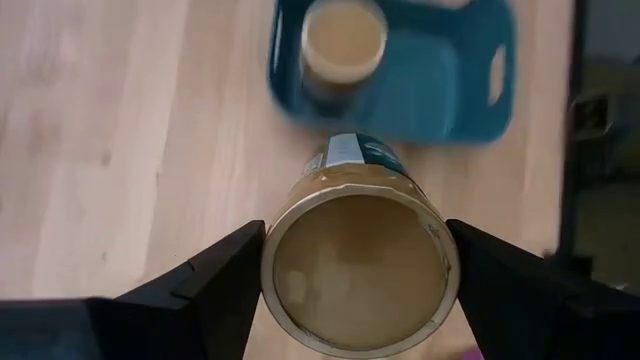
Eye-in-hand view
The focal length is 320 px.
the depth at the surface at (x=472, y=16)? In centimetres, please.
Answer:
30 centimetres
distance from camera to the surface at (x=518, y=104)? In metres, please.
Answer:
0.36 metres
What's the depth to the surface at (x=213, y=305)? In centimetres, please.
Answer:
7 centimetres
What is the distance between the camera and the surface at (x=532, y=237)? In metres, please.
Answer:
0.35 metres
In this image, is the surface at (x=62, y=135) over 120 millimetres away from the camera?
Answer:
yes
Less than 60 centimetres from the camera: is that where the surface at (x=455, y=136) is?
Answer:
yes
